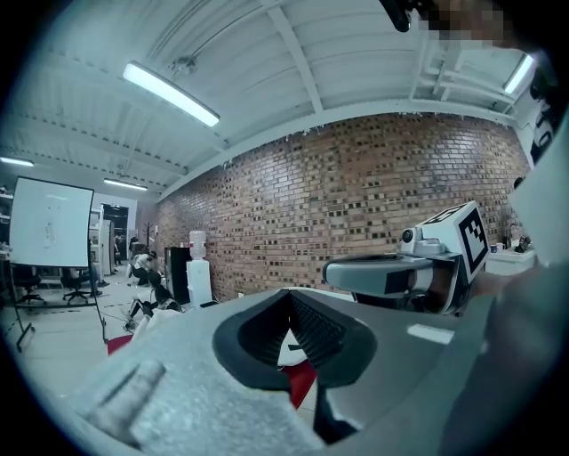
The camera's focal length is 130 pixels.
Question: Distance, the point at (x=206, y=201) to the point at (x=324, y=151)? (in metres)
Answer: 1.99 m

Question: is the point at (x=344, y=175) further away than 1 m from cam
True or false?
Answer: true

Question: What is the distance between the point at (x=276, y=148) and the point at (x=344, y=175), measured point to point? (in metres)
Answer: 0.95 m

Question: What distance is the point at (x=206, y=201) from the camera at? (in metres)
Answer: 2.11 m

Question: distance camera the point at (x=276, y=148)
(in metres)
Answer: 1.62 m

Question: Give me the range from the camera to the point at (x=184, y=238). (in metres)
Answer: 2.35 m

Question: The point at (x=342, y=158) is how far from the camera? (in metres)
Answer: 1.27 m

